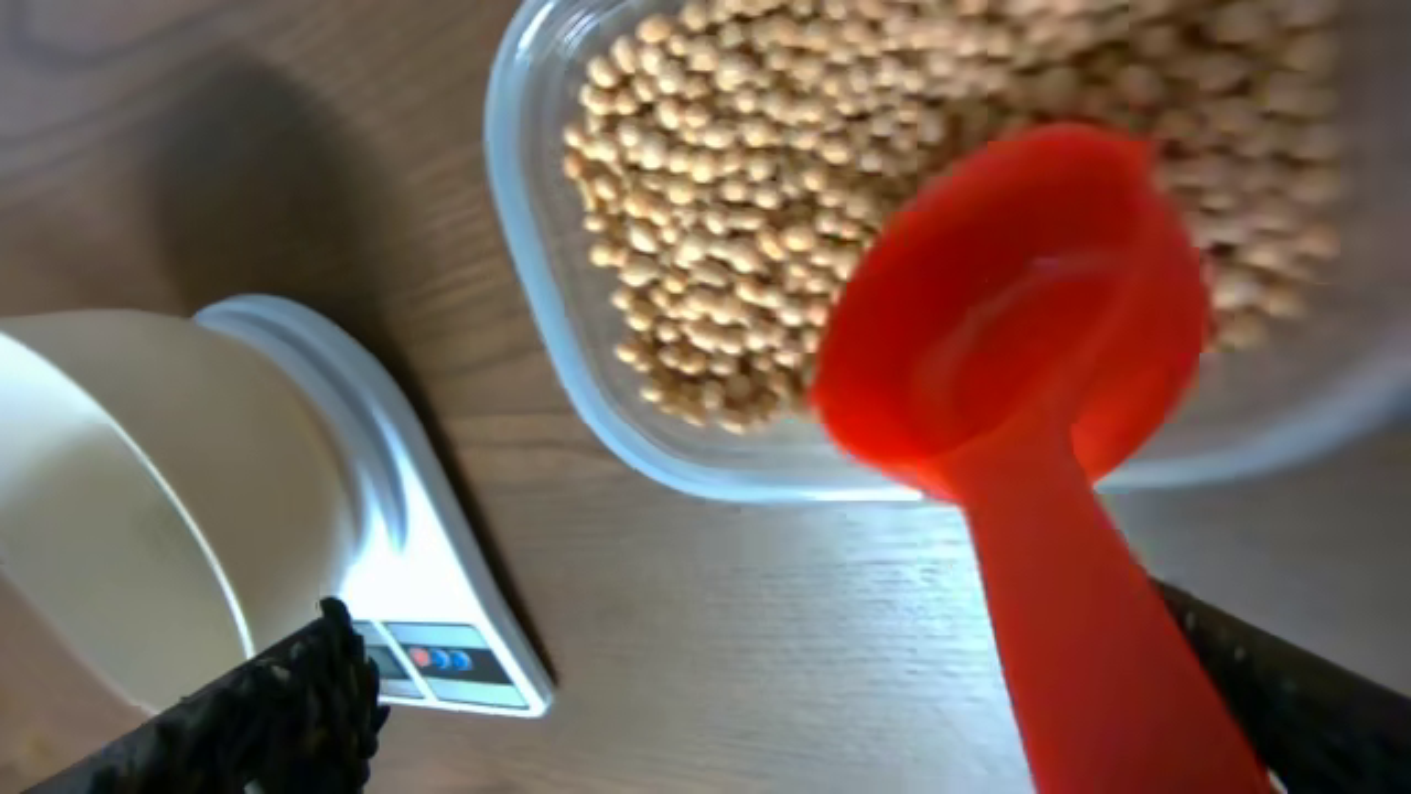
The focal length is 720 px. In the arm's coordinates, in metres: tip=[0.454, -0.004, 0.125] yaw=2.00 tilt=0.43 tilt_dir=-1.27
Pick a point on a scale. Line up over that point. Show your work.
Scale: pixel (419, 550)
Going straight down, the gripper lands at: (837, 446)
Gap right in the picture ≈ -0.185 m
Gap up in the picture ≈ -0.107 m
Picture right, in the arm's axes = (cos(yaw), sin(yaw)) = (cos(2.00), sin(2.00)) = (-0.416, 0.909)
Picture up, in the arm's axes = (-sin(yaw), cos(yaw)) = (-0.909, -0.416)
Move = gap right × picture right + gap up × picture up = -0.185 × (-0.416, 0.909) + (-0.107) × (-0.909, -0.416) = (0.174, -0.124) m
Goal = tip + move = (0.454, -0.004) + (0.174, -0.124) = (0.628, -0.128) m
Distance to move = √(0.174² + (-0.124)²) = 0.214 m
Lined up to begin with (within 0.02 m)? 0.214 ≥ 0.02, so no
